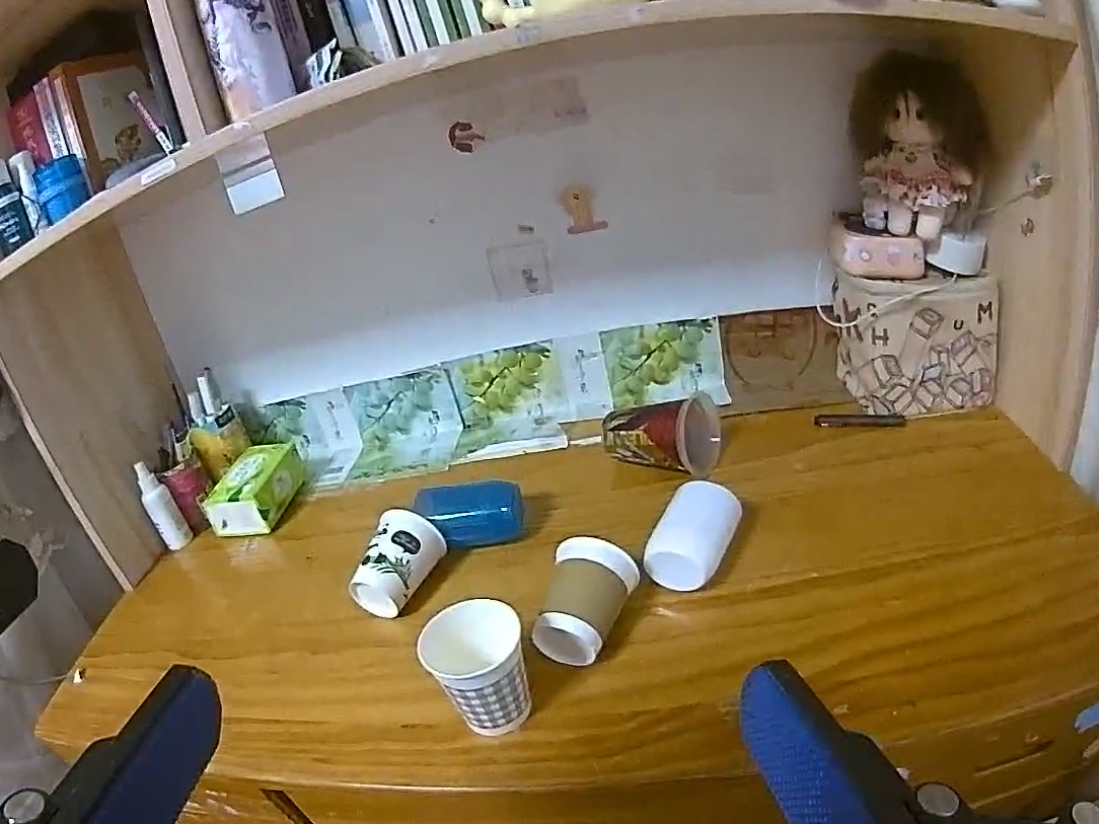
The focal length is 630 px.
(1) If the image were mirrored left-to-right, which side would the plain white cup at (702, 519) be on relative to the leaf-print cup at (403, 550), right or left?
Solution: left
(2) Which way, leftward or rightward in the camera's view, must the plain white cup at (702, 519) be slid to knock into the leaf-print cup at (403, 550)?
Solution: leftward
